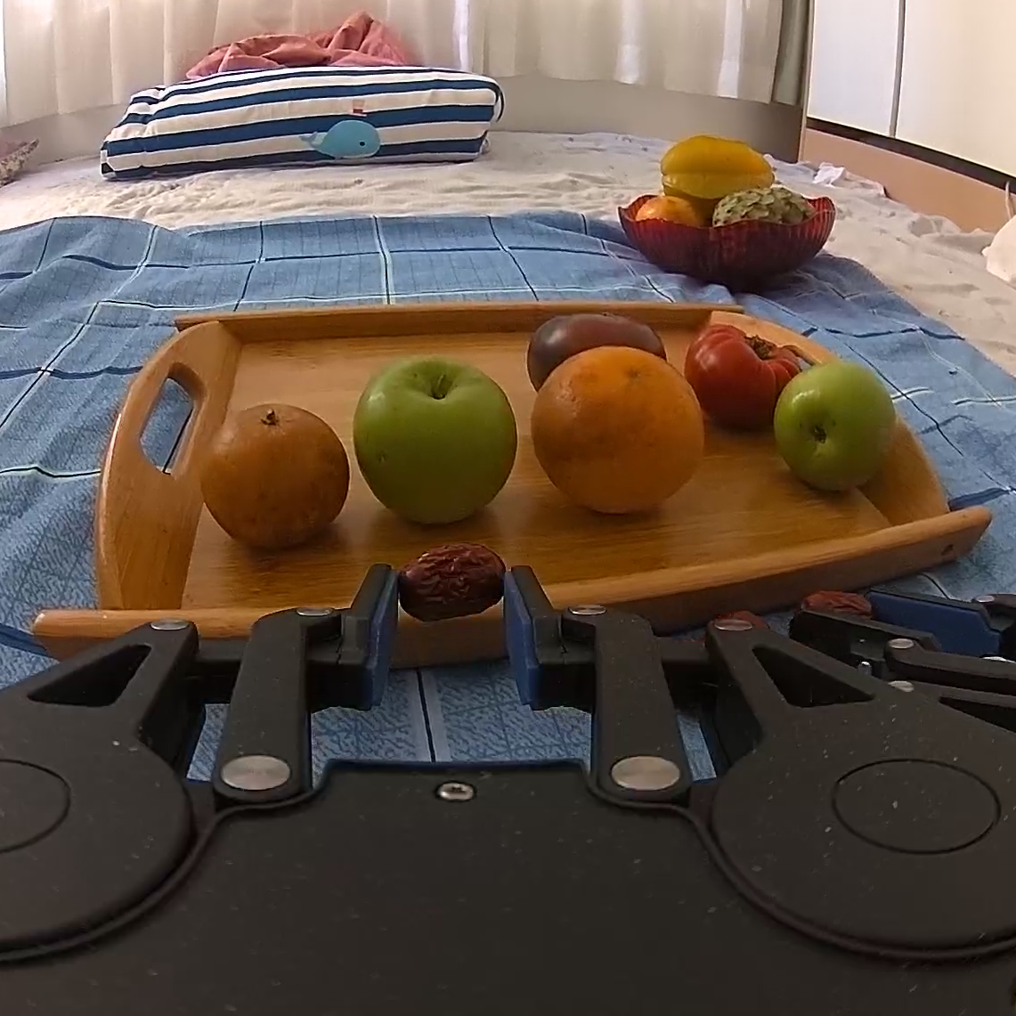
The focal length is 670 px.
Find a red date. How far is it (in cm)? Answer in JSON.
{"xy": [452, 581], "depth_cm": 15.6}
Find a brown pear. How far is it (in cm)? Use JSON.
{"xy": [274, 476], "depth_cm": 21.7}
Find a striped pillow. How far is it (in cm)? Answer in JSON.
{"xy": [305, 122], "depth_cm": 103.3}
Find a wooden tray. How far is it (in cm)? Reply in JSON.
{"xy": [156, 482], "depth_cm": 24.1}
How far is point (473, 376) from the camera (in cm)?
24.3
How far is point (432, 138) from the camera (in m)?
1.069
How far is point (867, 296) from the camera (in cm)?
54.6
